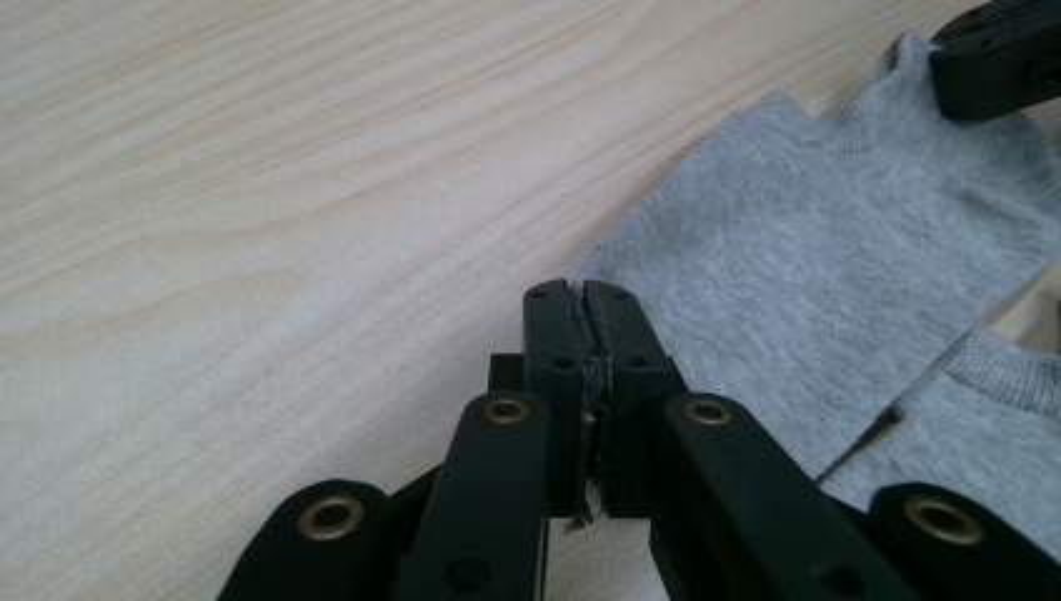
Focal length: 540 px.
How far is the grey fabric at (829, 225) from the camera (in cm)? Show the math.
Actual span ≈ 7.3 cm
Edges: (730, 120), (945, 348)
Span in the image = √((945 - 730)² + (348 - 120)²) = 313 px
Depth = focal length × actual span / span in the image = 540 × 7.3 / 313 = 12.6 cm
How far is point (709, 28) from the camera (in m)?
0.179
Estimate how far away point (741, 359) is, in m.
0.112
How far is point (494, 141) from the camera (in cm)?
14.7
